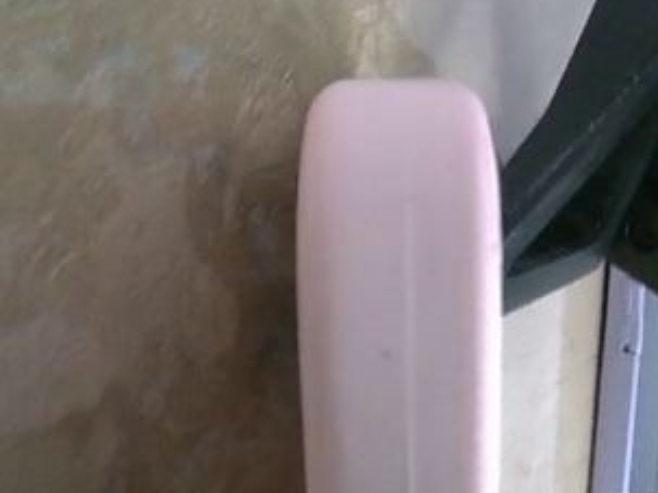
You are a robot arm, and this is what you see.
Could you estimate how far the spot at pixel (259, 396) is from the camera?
It's roughly 4.2in from the lens.
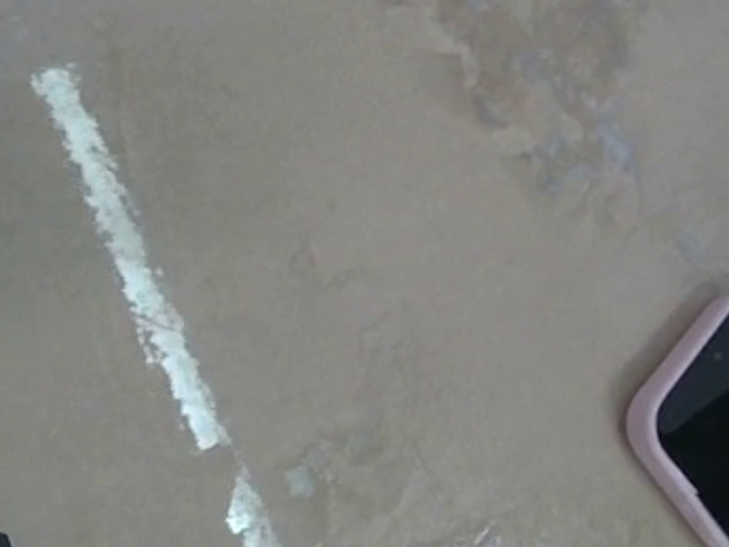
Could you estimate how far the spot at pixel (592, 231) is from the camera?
It's roughly 11.1in from the lens.
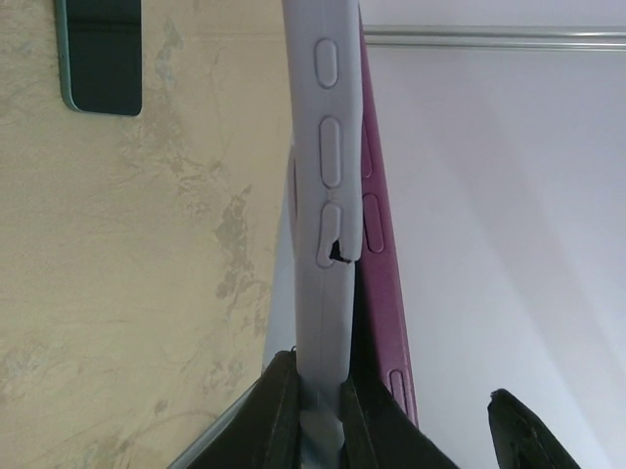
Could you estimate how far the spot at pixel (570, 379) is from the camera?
It's roughly 27.4in from the lens.
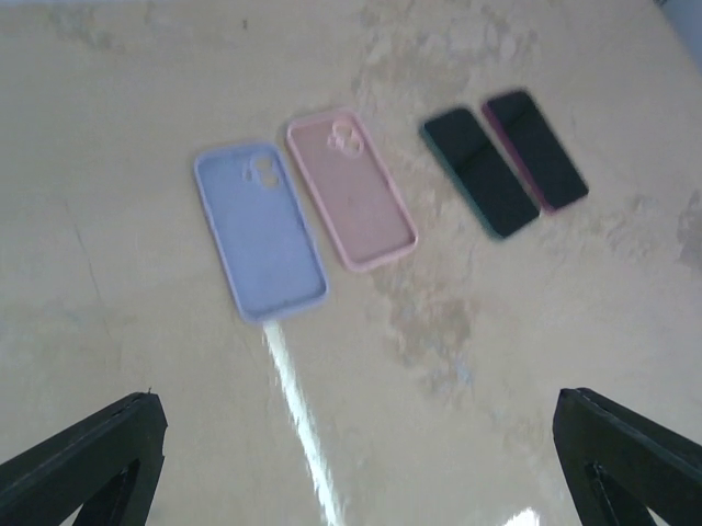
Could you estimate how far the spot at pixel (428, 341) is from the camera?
It's roughly 14.8in from the lens.
